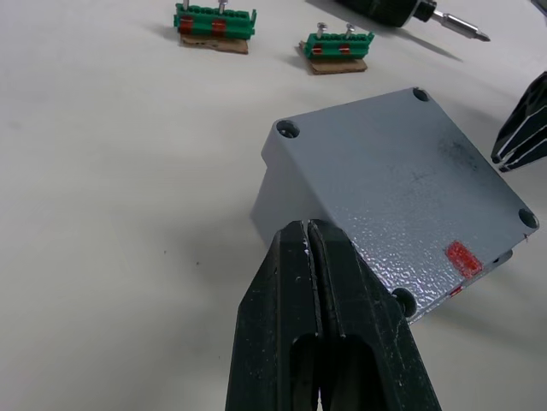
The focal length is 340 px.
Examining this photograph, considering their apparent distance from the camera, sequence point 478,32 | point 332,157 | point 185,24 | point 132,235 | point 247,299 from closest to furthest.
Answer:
1. point 247,299
2. point 332,157
3. point 132,235
4. point 185,24
5. point 478,32

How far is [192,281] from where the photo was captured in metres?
0.132

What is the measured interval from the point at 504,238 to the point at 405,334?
0.077 meters

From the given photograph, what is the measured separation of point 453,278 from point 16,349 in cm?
13.9

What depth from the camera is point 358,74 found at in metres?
0.232

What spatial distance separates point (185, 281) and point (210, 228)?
2.5 centimetres

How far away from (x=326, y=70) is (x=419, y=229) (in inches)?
5.82

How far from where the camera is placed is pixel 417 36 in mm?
282

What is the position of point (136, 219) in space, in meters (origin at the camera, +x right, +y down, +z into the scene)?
(-0.056, 0.007, 0.138)

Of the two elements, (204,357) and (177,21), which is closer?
(204,357)

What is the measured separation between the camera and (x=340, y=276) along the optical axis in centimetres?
6.8

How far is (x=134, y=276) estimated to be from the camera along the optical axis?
0.418ft

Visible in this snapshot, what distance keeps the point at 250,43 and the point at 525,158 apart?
0.167 meters

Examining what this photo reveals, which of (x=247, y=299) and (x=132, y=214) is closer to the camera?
(x=247, y=299)

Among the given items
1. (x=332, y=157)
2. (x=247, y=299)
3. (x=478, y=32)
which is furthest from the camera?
(x=478, y=32)

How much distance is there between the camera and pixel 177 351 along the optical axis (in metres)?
0.119

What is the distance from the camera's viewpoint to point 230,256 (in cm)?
14.2

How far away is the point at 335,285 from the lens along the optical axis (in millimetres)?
66

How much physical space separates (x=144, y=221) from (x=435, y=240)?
110mm

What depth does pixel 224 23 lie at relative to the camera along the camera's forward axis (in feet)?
0.656

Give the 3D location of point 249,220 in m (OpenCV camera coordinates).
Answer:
(-0.010, 0.008, 0.153)

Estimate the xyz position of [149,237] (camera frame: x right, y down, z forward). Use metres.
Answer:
(-0.050, 0.014, 0.136)

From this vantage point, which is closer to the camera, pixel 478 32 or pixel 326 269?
pixel 326 269
